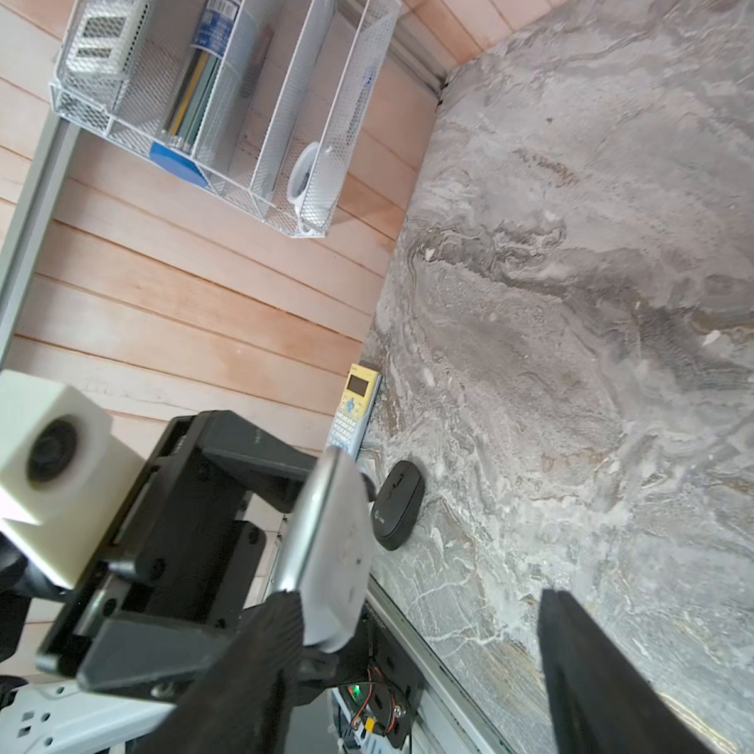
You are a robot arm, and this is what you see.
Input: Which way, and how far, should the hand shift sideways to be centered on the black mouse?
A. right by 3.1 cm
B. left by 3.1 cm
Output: B
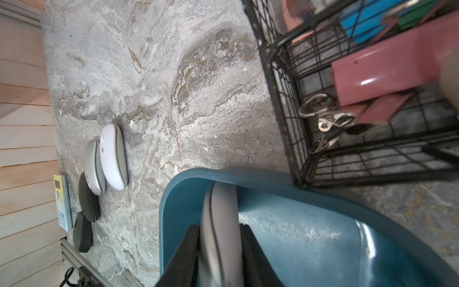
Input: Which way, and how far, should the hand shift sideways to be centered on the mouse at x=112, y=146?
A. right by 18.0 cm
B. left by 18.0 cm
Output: B
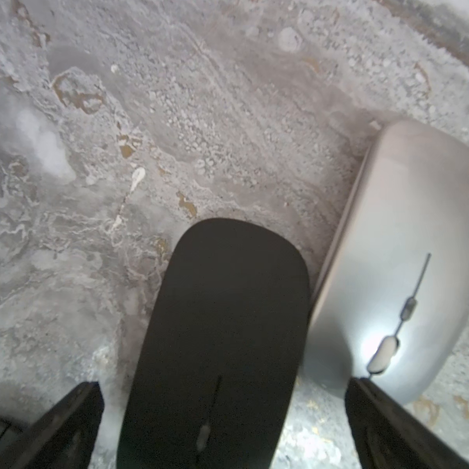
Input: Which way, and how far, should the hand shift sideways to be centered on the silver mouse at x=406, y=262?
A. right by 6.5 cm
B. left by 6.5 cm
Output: A
